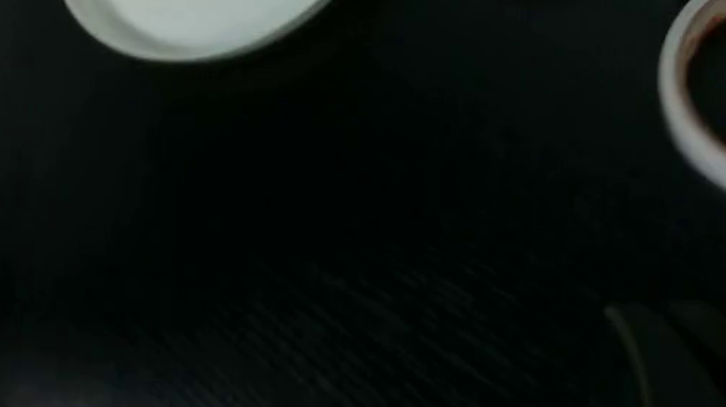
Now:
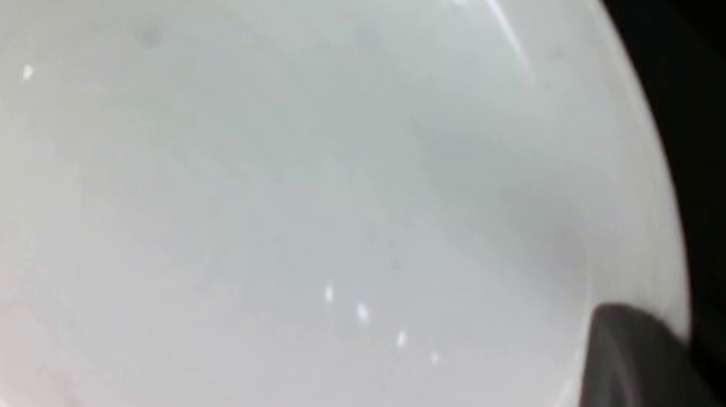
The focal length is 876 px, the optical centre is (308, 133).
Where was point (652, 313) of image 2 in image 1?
on the gripper
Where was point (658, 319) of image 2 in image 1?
on the gripper
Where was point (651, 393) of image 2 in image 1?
on the gripper
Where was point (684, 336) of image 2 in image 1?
on the gripper
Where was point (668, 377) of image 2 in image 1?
on the gripper
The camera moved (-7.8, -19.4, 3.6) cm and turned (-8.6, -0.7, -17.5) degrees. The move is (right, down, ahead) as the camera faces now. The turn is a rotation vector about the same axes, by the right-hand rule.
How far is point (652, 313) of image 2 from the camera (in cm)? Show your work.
In image 1: it moves with the camera, so can't triangulate
Depth ≈ 11.1 cm
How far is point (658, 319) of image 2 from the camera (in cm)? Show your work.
In image 1: it moves with the camera, so can't triangulate
Depth ≈ 10.9 cm
